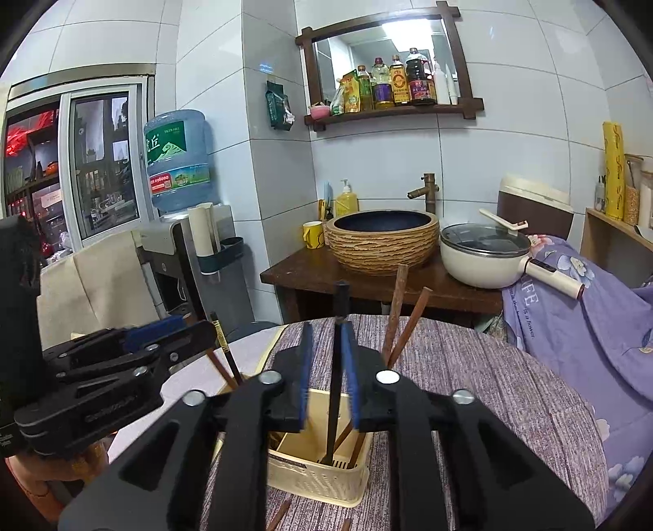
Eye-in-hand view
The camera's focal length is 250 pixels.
Input: what is distance of the spot at (265,378) to the camera
Measure in inches. Just the number.
Output: 2.9
Input: Measure how much further back the spot at (500,393) is relative to the spot at (213,400). Measure in inches. Just the number.
Output: 8.7
Input: depth of the spot at (508,94)
Measure in inches. Just the number.
Output: 24.2
Input: What is the distance between the camera and the spot at (510,141) (inches)? Just the number.
Output: 27.4
